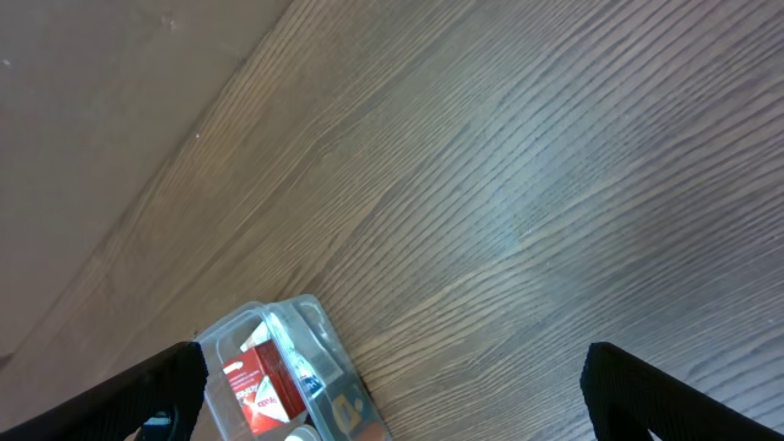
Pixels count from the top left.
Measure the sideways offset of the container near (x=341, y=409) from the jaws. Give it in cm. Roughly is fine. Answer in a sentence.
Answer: The lateral move that lines the hand up with the container near (x=341, y=409) is 5 cm to the left.
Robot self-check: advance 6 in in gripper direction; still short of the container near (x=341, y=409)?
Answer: yes
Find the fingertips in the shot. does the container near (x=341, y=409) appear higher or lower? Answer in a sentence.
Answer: The container near (x=341, y=409) is lower in the shot.
